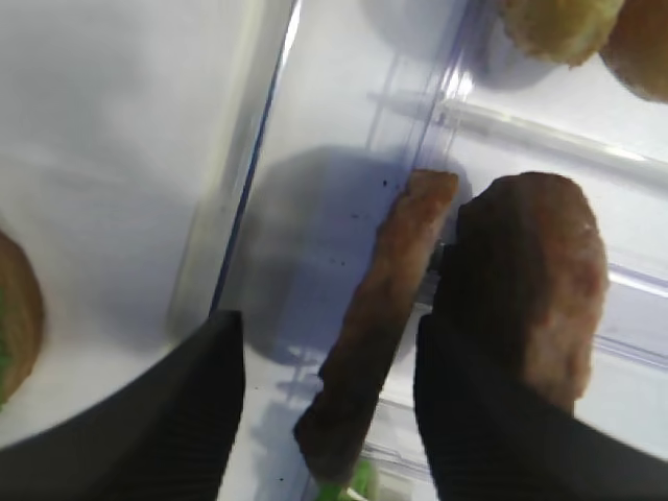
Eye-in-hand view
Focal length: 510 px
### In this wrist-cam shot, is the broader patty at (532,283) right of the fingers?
yes

